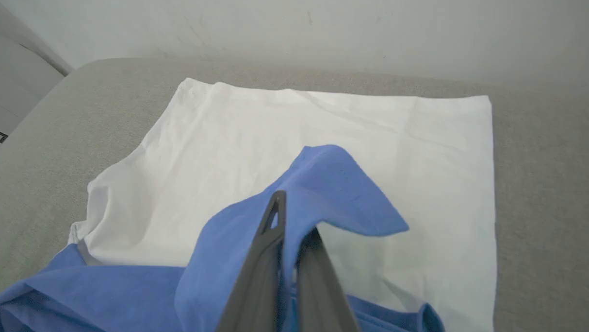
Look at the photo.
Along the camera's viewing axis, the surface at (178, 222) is 202 millimetres out.
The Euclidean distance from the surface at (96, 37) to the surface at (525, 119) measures 916 millimetres.
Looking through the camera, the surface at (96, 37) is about 624 millimetres away.
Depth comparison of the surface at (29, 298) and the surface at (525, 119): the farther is the surface at (525, 119).
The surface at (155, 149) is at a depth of 254 millimetres.
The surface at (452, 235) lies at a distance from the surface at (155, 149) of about 282 millimetres.
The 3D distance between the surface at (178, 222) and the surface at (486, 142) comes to 268 millimetres.
